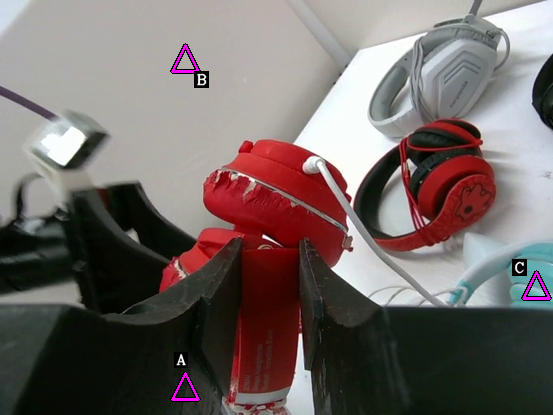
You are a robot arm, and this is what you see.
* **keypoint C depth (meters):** 0.253
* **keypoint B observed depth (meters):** 0.726
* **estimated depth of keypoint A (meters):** 0.067
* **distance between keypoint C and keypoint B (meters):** 0.727
